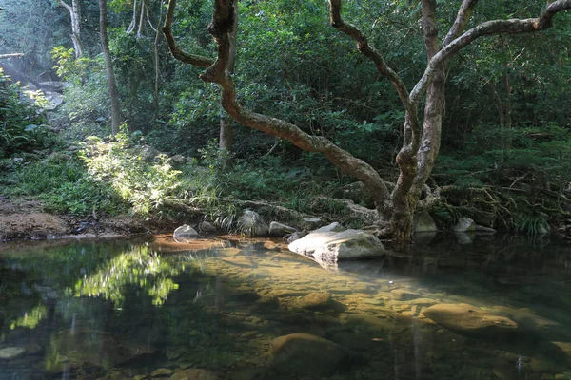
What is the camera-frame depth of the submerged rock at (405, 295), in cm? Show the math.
Edge pixels: (390, 292), (419, 297)
True span parallel to the image plane ≈ 31.9 cm
Apparent span = √((419 - 390)² + (297 - 292)²) = 29 px
Focal length ≈ 400 px
Depth = focal length · true span / apparent span = 400 · 31.9 / 29 = 440.0 cm
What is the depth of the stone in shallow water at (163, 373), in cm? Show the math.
Edge pixels: (151, 372), (173, 372)
True span parallel to the image plane ≈ 14.1 cm
Apparent span = 173 - 151 = 22 px
Depth = focal length · true span / apparent span = 400 · 14.1 / 22 = 256.4 cm
